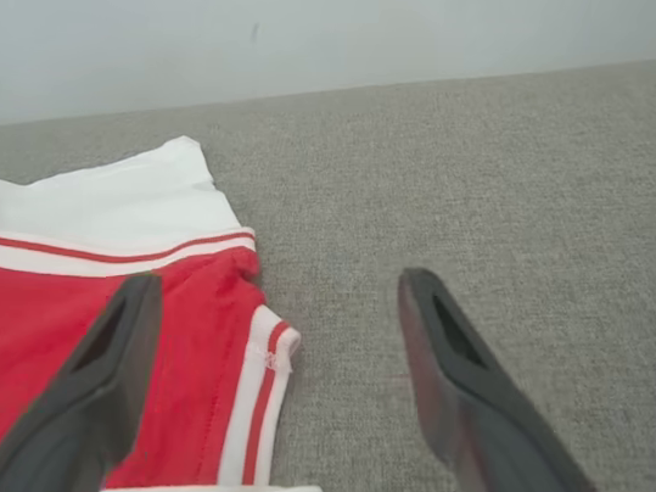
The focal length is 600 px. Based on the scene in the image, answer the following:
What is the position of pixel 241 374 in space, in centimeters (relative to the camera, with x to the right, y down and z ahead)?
(-2.4, 3.6, 16.9)

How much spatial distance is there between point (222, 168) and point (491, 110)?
0.123 meters

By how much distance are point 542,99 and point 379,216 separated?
11.8 cm

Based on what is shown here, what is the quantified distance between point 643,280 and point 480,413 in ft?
0.457

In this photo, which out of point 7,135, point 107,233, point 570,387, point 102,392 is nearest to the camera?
point 102,392

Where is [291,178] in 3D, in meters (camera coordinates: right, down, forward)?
(-0.015, -0.027, 0.244)

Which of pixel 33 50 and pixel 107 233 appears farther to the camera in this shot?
pixel 33 50

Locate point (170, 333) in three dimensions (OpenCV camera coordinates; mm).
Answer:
(-48, 27, 182)

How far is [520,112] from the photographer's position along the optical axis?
27.2cm

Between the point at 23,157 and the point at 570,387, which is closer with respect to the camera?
the point at 570,387

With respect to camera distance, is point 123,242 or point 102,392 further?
point 123,242

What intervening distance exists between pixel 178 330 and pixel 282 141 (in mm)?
112

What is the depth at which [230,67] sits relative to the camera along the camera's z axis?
439 millimetres

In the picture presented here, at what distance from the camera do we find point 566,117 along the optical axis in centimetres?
27.0

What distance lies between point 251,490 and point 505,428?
0.089 m

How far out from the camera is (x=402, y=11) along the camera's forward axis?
0.416 meters

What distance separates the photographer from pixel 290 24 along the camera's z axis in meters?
0.419

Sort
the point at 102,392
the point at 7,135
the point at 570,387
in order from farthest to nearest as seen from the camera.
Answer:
the point at 7,135
the point at 570,387
the point at 102,392

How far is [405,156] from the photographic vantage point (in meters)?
0.246

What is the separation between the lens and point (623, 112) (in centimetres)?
27.6

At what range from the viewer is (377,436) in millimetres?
159

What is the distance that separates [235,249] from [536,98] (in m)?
0.168

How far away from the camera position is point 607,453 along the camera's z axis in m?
0.152
